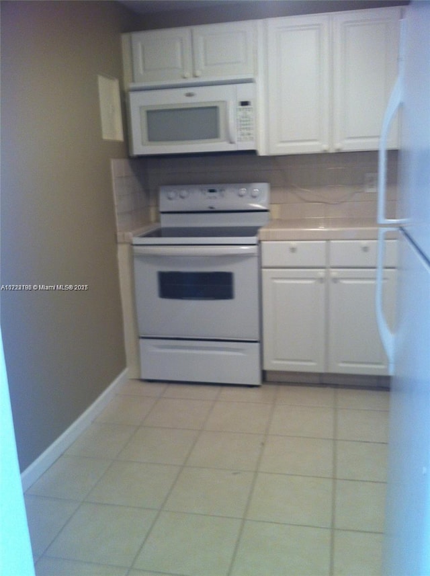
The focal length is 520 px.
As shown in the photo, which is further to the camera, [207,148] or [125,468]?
[207,148]

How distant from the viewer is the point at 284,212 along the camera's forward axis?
3.46 meters

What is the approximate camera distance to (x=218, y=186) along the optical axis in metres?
3.43

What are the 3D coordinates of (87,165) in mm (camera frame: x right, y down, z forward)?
(-673, -646, 2754)

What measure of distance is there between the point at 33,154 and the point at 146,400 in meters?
1.52

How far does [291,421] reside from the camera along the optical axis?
2754mm

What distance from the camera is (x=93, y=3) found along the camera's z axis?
2818mm

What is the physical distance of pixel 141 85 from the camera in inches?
123

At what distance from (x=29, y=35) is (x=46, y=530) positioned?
6.61ft

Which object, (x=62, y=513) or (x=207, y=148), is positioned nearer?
(x=62, y=513)

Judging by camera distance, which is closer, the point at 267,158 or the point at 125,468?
the point at 125,468

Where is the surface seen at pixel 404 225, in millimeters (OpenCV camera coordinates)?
(430, -142, 1188)

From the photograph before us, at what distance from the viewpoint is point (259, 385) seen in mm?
3166

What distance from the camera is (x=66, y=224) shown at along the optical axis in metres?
2.55

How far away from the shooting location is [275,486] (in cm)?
221

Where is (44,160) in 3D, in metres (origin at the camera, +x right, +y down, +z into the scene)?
(-0.77, -0.57, 2.35)

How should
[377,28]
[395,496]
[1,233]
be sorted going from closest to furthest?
[395,496], [1,233], [377,28]

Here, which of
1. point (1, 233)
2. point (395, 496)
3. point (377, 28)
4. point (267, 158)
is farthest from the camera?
point (267, 158)

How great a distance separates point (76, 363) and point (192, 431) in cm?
69

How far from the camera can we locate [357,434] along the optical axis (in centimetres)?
260

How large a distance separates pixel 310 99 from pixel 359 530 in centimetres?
226

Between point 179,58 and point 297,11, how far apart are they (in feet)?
2.53

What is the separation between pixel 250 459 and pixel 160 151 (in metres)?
1.86
